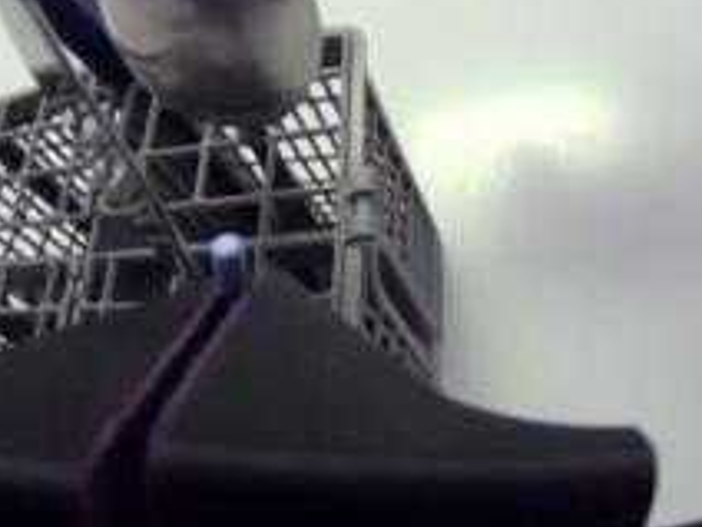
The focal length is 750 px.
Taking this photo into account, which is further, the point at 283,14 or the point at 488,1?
the point at 488,1

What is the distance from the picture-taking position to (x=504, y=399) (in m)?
0.27

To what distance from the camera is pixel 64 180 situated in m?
0.21

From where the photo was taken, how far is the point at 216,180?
195 millimetres

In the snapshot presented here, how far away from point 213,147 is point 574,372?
0.500ft

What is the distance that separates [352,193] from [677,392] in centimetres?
14.9

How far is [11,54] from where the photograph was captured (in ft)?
1.46

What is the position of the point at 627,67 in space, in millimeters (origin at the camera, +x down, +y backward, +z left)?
(-80, -303, -122)

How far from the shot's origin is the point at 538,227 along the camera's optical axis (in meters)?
0.29

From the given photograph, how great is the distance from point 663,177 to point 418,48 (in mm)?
132

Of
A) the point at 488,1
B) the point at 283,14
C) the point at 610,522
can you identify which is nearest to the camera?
the point at 610,522

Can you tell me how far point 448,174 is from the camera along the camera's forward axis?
12.24 inches

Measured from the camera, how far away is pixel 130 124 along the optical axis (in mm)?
206

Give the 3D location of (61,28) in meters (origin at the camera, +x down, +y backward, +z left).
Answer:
(-0.063, -0.187, 0.079)

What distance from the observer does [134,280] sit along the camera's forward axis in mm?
188

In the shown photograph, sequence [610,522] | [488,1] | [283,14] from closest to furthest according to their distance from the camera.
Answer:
1. [610,522]
2. [283,14]
3. [488,1]

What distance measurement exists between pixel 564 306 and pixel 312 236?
133mm

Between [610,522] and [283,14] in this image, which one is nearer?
[610,522]

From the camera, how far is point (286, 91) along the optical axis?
143 millimetres

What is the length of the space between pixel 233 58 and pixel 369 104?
0.08 meters

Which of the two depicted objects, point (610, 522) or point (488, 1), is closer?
point (610, 522)

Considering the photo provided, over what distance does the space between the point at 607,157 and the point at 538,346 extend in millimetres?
83

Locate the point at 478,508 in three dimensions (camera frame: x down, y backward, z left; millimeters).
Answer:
(15, -43, -8)
